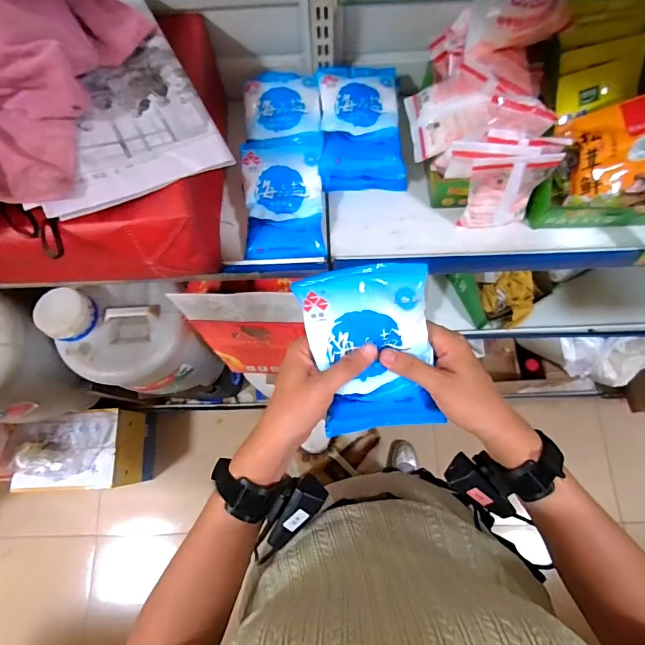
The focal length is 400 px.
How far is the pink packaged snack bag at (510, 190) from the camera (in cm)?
51.0
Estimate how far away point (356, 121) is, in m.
0.549
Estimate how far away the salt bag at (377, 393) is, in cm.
36.5
